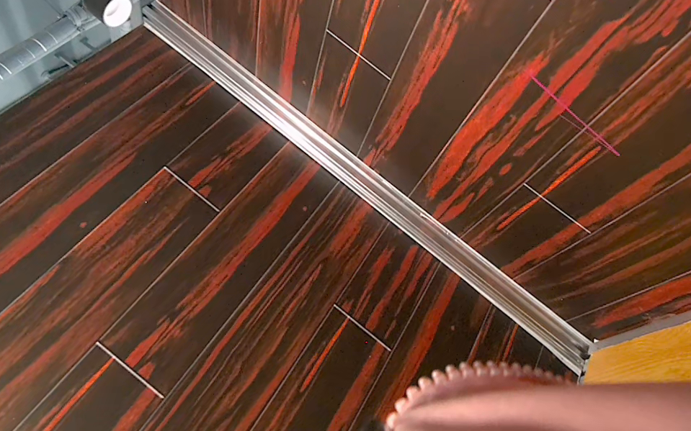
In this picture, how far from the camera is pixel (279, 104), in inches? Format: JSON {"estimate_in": 33.7}
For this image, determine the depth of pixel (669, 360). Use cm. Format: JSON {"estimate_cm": 59.5}
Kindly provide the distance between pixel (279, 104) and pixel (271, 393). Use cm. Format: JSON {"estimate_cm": 44.0}
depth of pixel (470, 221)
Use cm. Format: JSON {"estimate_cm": 77.7}
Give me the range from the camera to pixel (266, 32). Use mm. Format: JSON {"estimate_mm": 741}
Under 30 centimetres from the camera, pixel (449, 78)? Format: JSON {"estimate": false}
